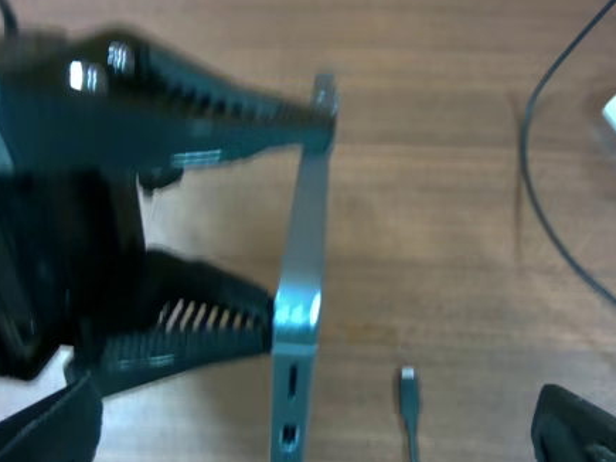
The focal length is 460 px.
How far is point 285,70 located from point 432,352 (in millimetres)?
263

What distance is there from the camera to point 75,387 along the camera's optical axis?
0.088m

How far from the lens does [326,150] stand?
124 mm

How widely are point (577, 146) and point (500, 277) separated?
0.130 m

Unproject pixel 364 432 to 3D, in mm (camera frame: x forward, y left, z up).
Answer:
(297, -37, -132)

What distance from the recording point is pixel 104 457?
302 mm

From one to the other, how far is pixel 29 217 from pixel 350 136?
0.285 meters

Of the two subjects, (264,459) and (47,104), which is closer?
(47,104)

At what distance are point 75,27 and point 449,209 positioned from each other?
38.0 centimetres

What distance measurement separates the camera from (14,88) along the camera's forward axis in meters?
0.097

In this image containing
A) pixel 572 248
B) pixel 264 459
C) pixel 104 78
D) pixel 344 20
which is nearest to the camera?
pixel 104 78

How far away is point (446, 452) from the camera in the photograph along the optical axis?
0.290m

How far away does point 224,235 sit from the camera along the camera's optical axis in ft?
1.155

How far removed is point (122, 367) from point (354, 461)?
0.648 ft

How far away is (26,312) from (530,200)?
334 millimetres

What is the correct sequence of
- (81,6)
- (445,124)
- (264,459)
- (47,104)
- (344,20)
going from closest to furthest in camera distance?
(47,104)
(264,459)
(445,124)
(344,20)
(81,6)

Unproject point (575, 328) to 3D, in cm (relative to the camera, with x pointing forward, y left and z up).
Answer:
(31.2, -18.5, -6.7)

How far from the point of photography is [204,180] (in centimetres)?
37.0

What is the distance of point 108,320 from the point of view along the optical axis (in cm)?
16.5

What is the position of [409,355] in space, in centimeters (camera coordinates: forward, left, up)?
(31.3, -7.0, -8.5)

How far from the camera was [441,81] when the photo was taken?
38.9 cm

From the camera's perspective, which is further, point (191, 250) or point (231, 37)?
point (231, 37)

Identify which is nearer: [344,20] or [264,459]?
[264,459]
